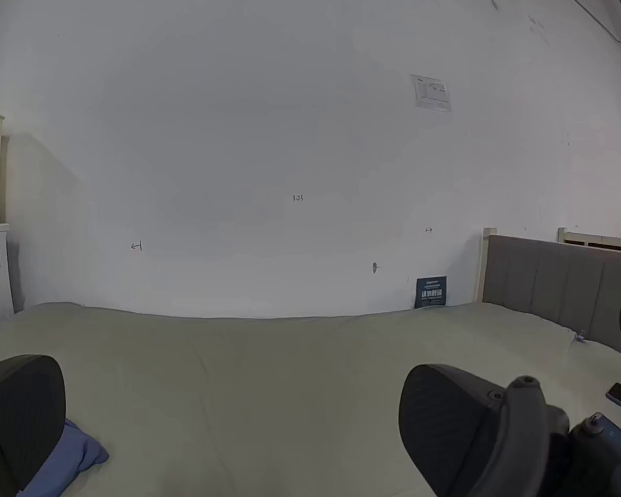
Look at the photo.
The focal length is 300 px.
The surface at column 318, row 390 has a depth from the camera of 25.9 in.
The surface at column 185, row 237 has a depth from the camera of 42.4 in.
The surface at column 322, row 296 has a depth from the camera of 48.6 in.
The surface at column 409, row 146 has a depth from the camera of 49.4 in.
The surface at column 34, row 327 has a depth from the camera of 26.5 in.
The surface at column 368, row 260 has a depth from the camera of 49.8 in.
